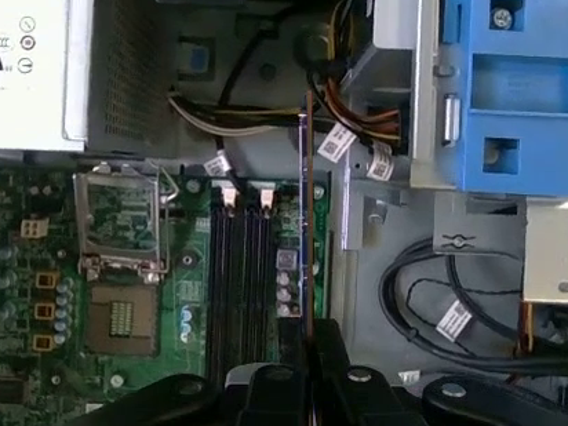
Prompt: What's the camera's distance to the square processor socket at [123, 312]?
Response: ~0.320 meters.

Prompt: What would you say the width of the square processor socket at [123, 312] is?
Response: ~0.042 meters.

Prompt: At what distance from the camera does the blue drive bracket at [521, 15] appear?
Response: ~0.166 meters.

